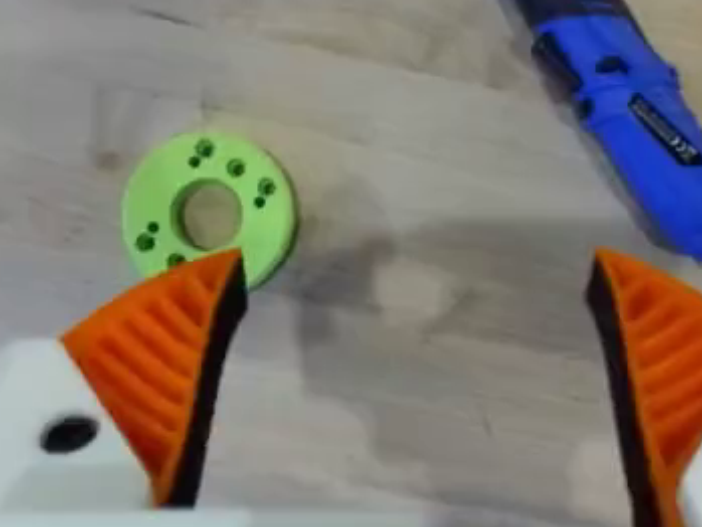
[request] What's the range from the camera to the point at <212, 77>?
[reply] roughly 41.0 cm
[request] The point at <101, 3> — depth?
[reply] roughly 41.0 cm
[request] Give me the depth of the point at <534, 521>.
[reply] roughly 41.6 cm
